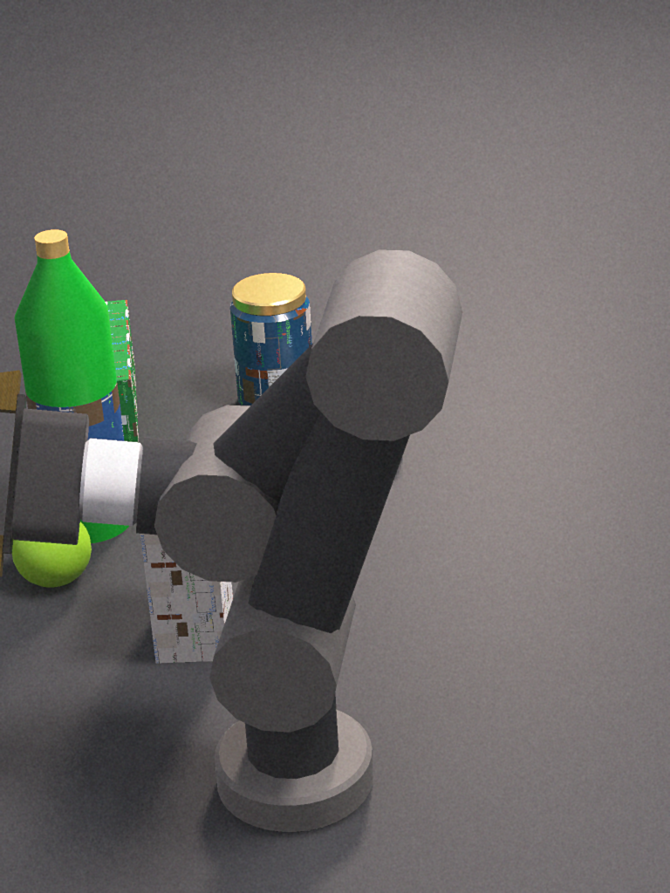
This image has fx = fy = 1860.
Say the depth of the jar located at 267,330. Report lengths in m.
1.98 m
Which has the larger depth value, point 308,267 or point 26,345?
Point 308,267
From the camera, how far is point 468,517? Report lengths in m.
1.85 m
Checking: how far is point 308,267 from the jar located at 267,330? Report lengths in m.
0.41 m
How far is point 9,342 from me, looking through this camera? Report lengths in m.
2.23 m
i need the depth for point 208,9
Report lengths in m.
3.33 m
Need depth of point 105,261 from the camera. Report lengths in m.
2.42 m
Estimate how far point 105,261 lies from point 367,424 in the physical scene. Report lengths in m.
1.21 m
